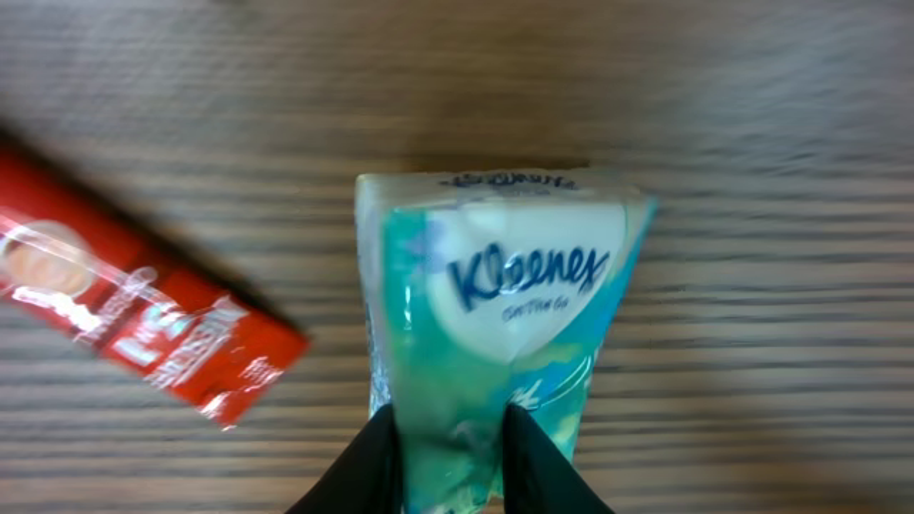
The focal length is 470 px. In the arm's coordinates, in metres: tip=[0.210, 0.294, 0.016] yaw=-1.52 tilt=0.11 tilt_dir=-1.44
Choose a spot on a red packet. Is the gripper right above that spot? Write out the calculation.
Red packet: at (93, 276)
Spot straight below the gripper: (451, 426)
Gap right in the image: about -0.072 m
Gap up in the image: about 0.028 m
Image right, in the arm's axes = (cos(yaw), sin(yaw)) = (cos(-1.52), sin(-1.52)) = (0.051, -0.999)
Image up, in the arm's axes = (-sin(yaw), cos(yaw)) = (0.999, 0.051)
Move = gap right * image right + gap up * image up = -0.072 * (0.051, -0.999) + 0.028 * (0.999, 0.051) = (0.024, 0.073) m
Goal = tip + move = (0.210, 0.294) + (0.024, 0.073) = (0.234, 0.367) m
Length of the move = sqrt(0.024^2 + 0.073^2) = 0.077 m
Lined up (within 0.02 m)? 0.077 >= 0.02, so no
